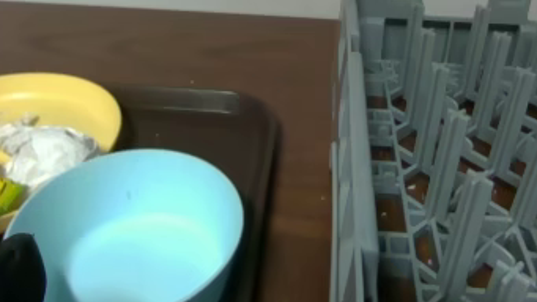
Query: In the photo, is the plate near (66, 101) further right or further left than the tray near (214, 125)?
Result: Left.
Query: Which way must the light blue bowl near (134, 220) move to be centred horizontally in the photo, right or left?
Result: Right.
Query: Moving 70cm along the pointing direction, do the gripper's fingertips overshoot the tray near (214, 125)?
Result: Yes.
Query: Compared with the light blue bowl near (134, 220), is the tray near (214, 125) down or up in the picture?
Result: Up.
